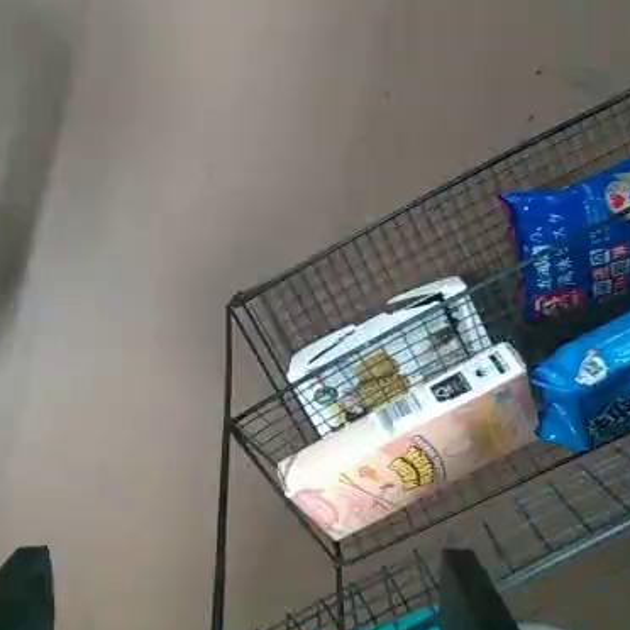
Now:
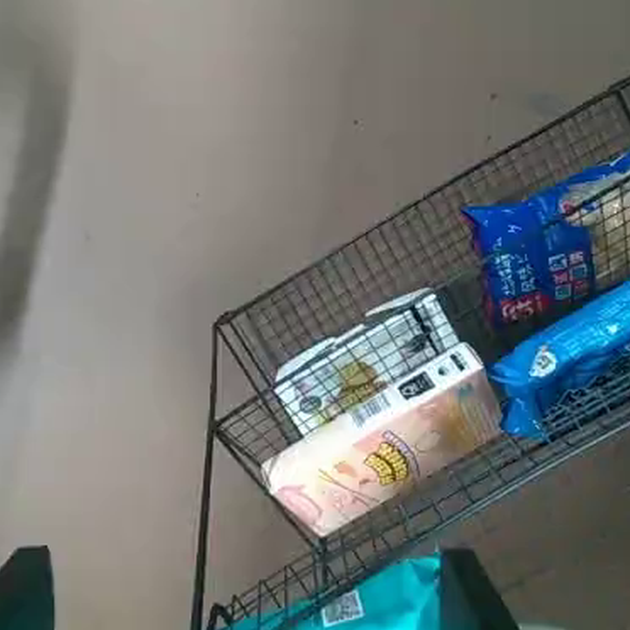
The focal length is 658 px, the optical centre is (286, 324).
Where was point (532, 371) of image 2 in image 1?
[579, 378]
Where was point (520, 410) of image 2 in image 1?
[558, 416]
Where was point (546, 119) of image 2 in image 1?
[593, 100]
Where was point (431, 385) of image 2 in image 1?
[467, 387]
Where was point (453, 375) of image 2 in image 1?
[491, 377]
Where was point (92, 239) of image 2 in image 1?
[99, 208]
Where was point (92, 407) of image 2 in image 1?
[93, 386]
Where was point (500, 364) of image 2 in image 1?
[543, 368]
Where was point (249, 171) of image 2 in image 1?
[271, 143]
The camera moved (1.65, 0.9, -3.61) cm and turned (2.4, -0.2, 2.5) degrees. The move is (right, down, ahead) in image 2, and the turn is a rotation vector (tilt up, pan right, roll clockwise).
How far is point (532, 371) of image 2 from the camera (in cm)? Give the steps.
Same point in image 1: (579, 378)
Lens distortion: small
Without the rotation = (579, 378) rotated by (-2.4, 0.2, -2.5) degrees = (586, 393)
Shift in x = 586 - 532 = 54 px
Pixels from centre = 586 - 286 = 300 px
Depth = (focal length * move right - pixels from centre * move ahead) / shift = (658 * 1.65 - 300 * (-3.61)) / 54 = (1085.7 - (-1083)) / 54 = 2168.7 / 54 = 40.2 cm
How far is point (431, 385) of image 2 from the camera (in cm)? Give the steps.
Same point in image 1: (467, 387)
Lens distortion: small
Without the rotation = (467, 387) rotated by (-2.4, 0.2, -2.5) degrees = (474, 407)
Shift in x = 474 - 431 = 43 px
Pixels from centre = 474 - 286 = 188 px
Depth = (focal length * move right - pixels from centre * move ahead) / shift = (658 * 1.65 - 188 * (-3.61)) / 43 = (1085.7 - (-678.68)) / 43 = 1764.38 / 43 = 41.0 cm
